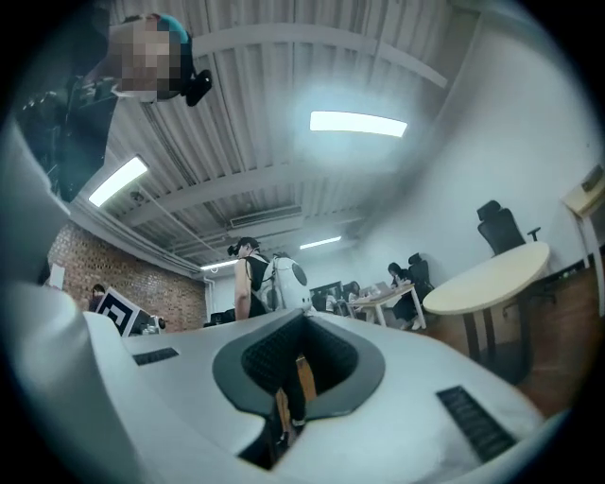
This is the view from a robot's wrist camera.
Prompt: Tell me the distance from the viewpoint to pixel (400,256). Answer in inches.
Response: 111.8

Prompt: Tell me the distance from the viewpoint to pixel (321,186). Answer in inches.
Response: 102.7

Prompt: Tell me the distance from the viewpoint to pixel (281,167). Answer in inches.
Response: 77.9

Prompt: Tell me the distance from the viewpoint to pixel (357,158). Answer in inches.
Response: 84.2

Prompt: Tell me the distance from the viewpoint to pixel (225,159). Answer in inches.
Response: 64.1

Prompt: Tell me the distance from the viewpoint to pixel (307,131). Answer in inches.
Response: 63.2

